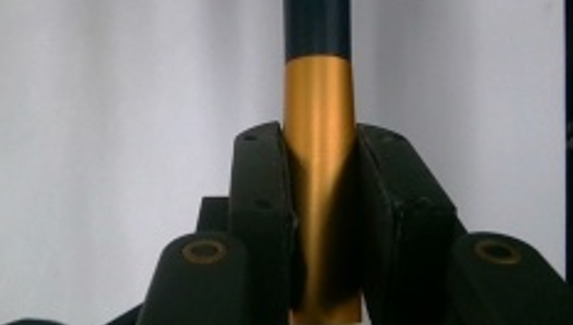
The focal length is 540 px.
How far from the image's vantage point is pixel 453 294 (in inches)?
2.84

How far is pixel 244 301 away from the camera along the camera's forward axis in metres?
0.065

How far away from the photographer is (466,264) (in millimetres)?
71

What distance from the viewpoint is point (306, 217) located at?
0.306 feet

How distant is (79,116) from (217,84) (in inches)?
2.01

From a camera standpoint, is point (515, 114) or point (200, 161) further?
point (515, 114)

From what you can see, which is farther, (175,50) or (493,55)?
(493,55)

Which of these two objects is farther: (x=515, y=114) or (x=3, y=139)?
(x=515, y=114)

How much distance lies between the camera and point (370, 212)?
8.9cm

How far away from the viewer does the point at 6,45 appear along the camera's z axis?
18.3cm

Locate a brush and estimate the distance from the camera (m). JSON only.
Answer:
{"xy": [320, 6], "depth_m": 0.099}

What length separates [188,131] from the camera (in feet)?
0.647

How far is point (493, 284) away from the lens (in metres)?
0.067

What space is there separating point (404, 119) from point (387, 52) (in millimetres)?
27

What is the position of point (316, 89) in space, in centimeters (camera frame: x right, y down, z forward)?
(0.5, -1.3, 9.7)

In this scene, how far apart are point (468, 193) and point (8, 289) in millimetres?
182

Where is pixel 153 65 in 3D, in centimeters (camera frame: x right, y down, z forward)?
(-4.8, -3.5, 19.2)

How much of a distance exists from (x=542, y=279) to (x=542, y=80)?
0.571ft
